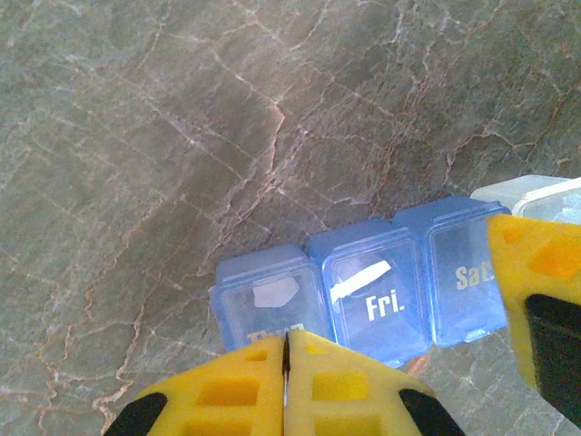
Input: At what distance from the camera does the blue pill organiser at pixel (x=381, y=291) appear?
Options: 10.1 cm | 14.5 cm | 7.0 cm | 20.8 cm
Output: 10.1 cm
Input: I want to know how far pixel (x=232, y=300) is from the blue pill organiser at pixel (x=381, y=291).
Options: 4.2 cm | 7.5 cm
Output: 4.2 cm
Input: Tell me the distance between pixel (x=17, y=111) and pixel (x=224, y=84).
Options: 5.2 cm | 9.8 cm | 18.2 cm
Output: 5.2 cm
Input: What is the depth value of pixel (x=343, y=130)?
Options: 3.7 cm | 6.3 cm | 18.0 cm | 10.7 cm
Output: 10.7 cm
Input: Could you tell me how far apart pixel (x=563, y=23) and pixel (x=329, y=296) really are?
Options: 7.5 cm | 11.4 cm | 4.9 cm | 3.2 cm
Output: 11.4 cm
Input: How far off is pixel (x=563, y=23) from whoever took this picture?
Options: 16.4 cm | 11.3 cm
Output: 11.3 cm
